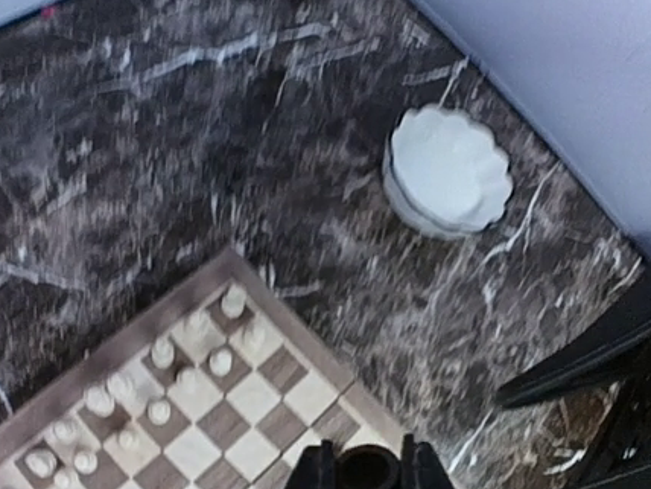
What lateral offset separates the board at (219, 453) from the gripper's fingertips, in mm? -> Left by 99 mm
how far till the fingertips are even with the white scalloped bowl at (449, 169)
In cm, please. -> Roughly 41.8 cm
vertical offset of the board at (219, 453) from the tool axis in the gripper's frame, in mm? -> Down by 216 mm
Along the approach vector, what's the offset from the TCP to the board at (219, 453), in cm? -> Roughly 16.0 cm
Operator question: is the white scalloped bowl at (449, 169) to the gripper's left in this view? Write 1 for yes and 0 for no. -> 0
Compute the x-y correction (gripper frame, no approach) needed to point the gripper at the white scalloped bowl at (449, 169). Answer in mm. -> Right by 88 mm and down by 106 mm
